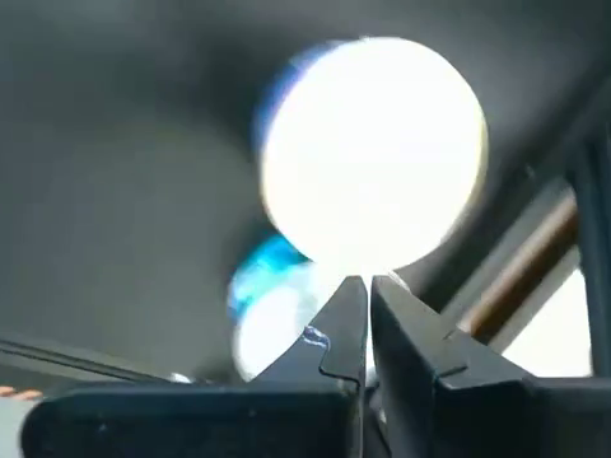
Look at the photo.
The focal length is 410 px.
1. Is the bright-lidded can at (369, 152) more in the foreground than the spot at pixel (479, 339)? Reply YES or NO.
YES
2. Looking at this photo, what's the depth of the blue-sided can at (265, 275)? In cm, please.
19.4 cm
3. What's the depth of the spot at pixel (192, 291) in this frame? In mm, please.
216 mm
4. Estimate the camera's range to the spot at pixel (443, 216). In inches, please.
7.2 in
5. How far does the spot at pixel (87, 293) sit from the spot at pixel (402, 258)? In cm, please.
14.9 cm
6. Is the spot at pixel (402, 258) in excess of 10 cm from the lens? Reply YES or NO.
YES
